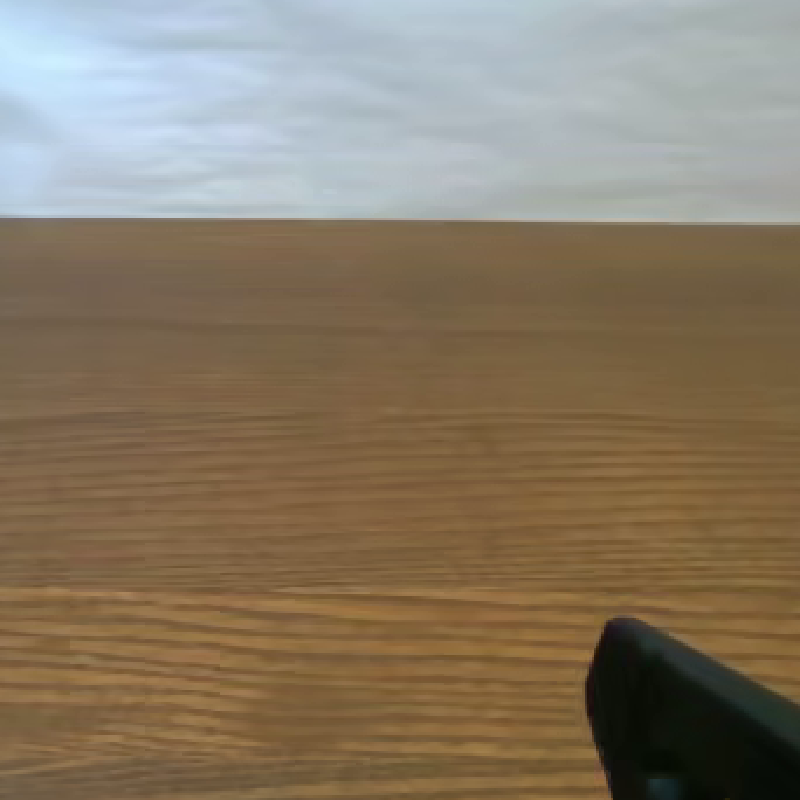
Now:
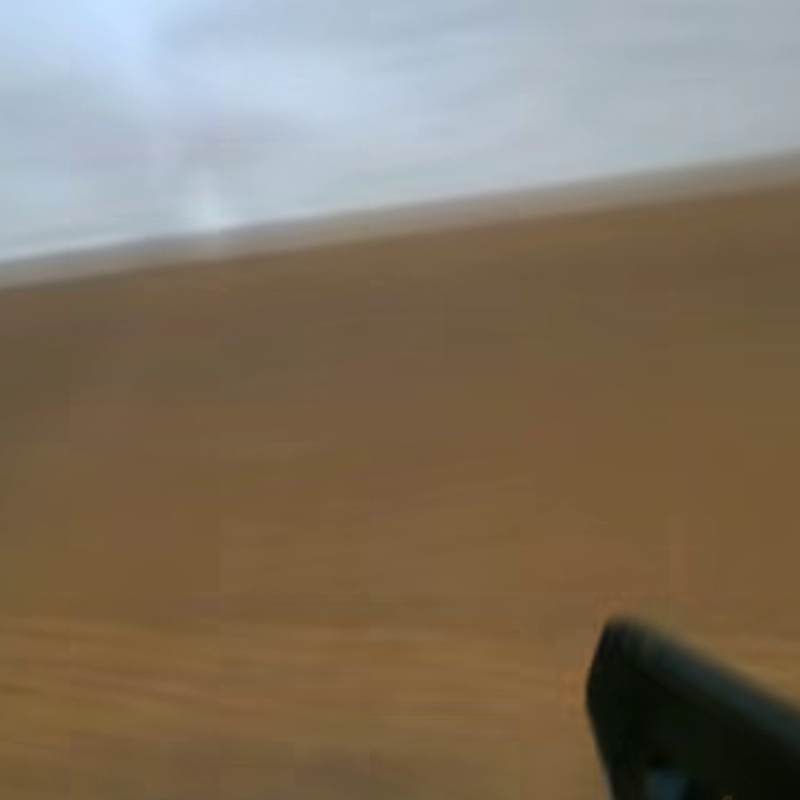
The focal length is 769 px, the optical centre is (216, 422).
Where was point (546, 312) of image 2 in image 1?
[263, 318]
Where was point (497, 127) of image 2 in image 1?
[231, 151]
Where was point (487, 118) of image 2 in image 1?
[223, 140]
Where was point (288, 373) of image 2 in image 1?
[11, 353]
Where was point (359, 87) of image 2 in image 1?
[105, 89]
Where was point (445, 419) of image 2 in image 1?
[163, 403]
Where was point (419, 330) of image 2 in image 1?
[147, 325]
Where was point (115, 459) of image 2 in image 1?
out of view
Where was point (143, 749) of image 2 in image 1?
out of view
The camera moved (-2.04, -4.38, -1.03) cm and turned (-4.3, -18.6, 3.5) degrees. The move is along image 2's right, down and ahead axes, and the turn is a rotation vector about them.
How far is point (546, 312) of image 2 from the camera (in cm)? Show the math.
In image 1: (263, 318)
Lens distortion: small
Without the rotation = (263, 318) rotated by (4.3, 18.6, -3.5) degrees = (522, 237)
Shift in y = 237 - 312 = -75 px
Pixels from centre = 237 - 422 = -185 px
Depth = (focal length * move down - pixels from centre * move ahead) / shift = (769 * (-4.38) - (-185) * (-1.03)) / (-75) = (-3368.22 - 190.55) / (-75) = -3558.77 / (-75) = 47.5 cm
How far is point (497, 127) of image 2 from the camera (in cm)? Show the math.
In image 1: (231, 151)
Lens distortion: small
Without the rotation = (231, 151) rotated by (4.3, 18.6, -3.5) degrees = (476, 57)
Shift in y = 57 - 127 = -70 px
Pixels from centre = 57 - 422 = -365 px
Depth = (focal length * move down - pixels from centre * move ahead) / shift = (769 * (-4.38) - (-365) * (-1.03)) / (-70) = (-3368.22 - 375.95) / (-70) = -3744.17 / (-70) = 53.5 cm
